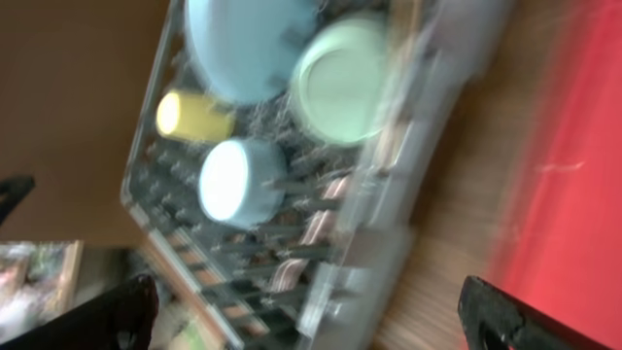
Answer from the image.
I'd like to know which is nearer the camera: point [455, 114] or point [223, 133].
[1] point [455, 114] [2] point [223, 133]
1

Distance of point [449, 105] from the lens?
[1] 20.5 cm [2] 14.3 cm [3] 29.3 cm [4] 10.0 cm
3

How far away from the viewer does point [323, 35] sit?
[1] 27.5 cm [2] 18.2 cm [3] 62.3 cm [4] 41.4 cm
1

What distance separates point [576, 111] from the camera?
[1] 13.4 cm [2] 24.2 cm [3] 43.8 cm [4] 79.2 cm
2

